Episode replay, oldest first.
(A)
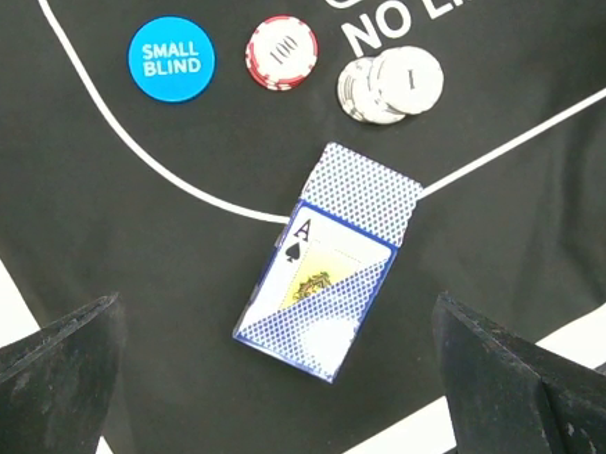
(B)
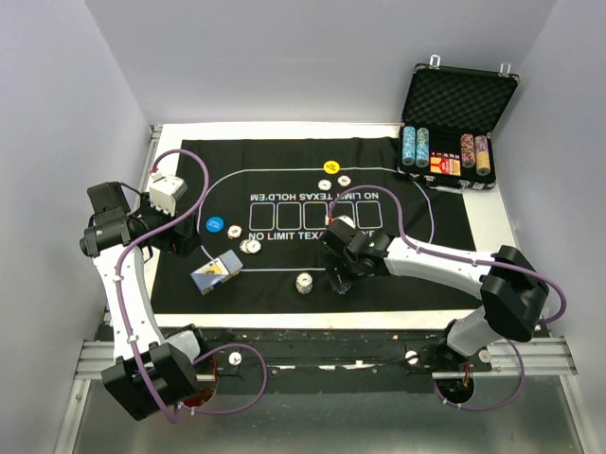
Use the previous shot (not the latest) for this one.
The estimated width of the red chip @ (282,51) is four centimetres.
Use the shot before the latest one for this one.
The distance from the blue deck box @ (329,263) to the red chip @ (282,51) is thirteen centimetres.
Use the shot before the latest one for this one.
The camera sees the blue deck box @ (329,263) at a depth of thirty-two centimetres.
